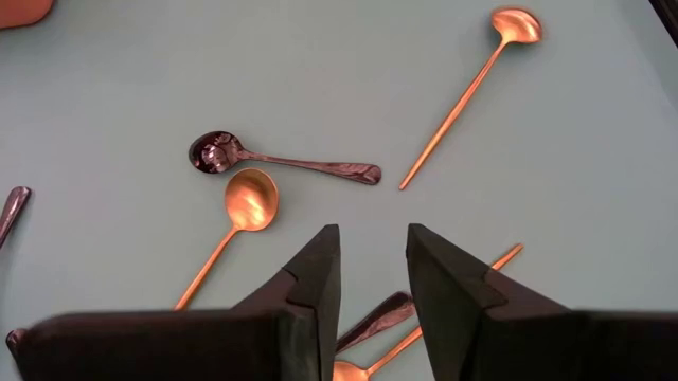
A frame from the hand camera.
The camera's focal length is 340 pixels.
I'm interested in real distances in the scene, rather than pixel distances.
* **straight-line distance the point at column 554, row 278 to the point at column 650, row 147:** 138 mm
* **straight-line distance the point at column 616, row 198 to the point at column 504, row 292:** 280 mm
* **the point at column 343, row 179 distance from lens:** 291 mm
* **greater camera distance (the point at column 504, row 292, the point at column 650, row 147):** the point at column 650, row 147
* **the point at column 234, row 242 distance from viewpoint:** 285 mm
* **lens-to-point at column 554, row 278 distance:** 261 mm
